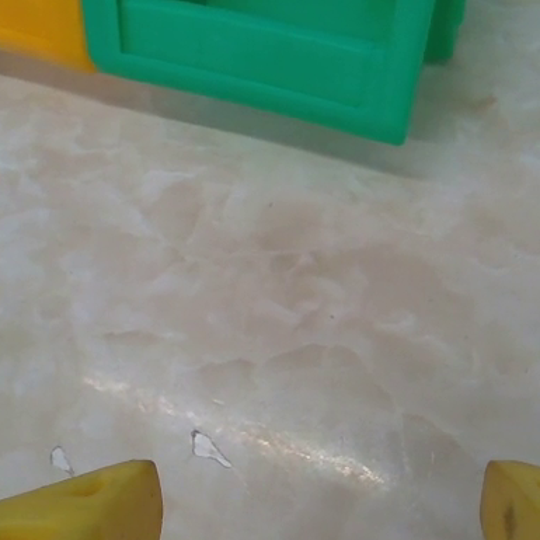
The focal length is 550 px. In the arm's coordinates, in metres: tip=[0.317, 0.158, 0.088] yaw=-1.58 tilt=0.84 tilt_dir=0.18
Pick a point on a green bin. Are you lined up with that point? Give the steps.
Green bin: pixel (277, 37)
Spot straight below the gripper: (373, 492)
Offset right in the picture ≈ -0.020 m
Offset up in the picture ≈ 0.133 m
Picture right, in the arm's axes = (cos(yaw), sin(yaw)) = (cos(-1.58), sin(-1.58)) = (-0.009, -1.000)
Picture up, in the arm's axes = (-sin(yaw), cos(yaw)) = (1.000, -0.009)
Move = offset right × picture right + offset up × picture up = -0.020 × (-0.009, -1.000) + 0.133 × (1.000, -0.009) = (0.133, 0.019) m
Goal = tip + move = (0.317, 0.158) + (0.133, 0.019) = (0.450, 0.177) m
Distance to move = √(0.133² + 0.019²) = 0.134 m
Lined up (within 0.02 m)? 0.134 ≥ 0.02, so no
